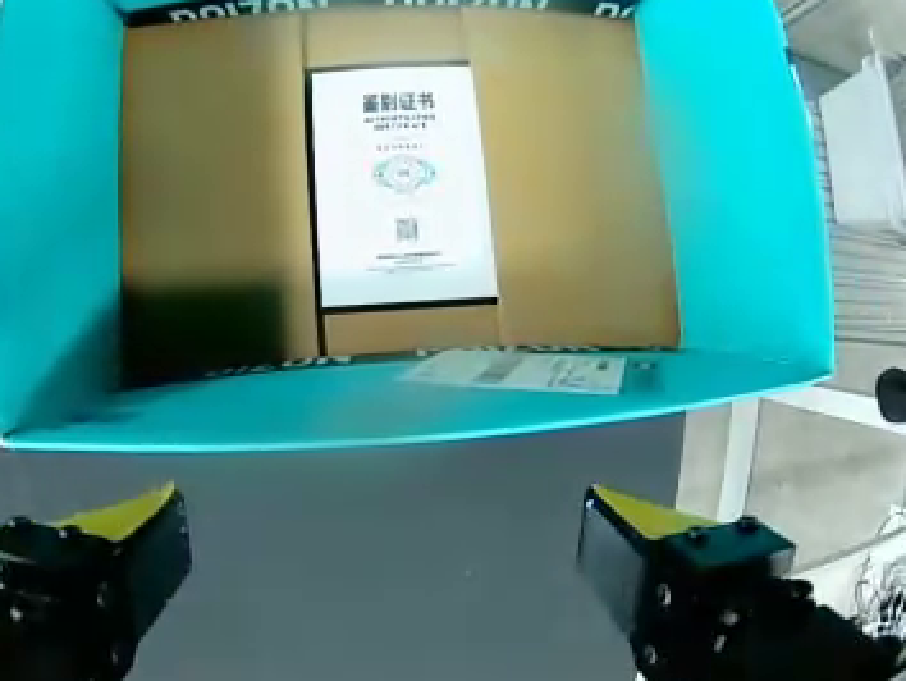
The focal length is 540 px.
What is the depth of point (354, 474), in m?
0.350
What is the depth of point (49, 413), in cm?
23.4
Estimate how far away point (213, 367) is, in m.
0.340
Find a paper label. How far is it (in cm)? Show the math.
Pixel: (403, 218)
Edge pixels: (315, 191), (484, 180)
Size in pixels = √((484 - 315)² + (191 - 180)²) = 169 px
Real size ≈ 11.1 cm
Depth = focal length × real size / size in pixels = 540 × 11.1 / 169 = 35.5 cm
